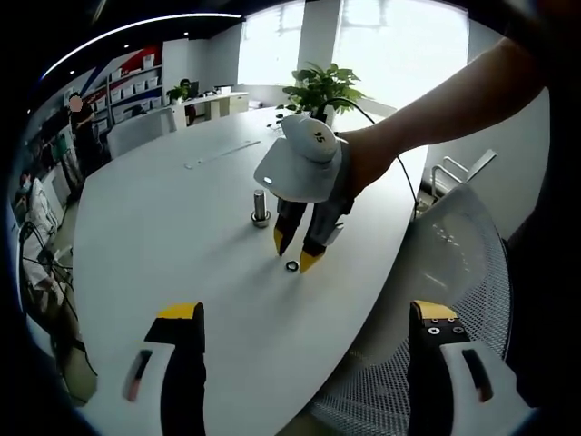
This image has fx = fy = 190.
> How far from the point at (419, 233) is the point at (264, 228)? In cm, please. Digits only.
31.6
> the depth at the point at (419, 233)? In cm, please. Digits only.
35.3
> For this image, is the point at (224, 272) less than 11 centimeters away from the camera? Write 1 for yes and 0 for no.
0
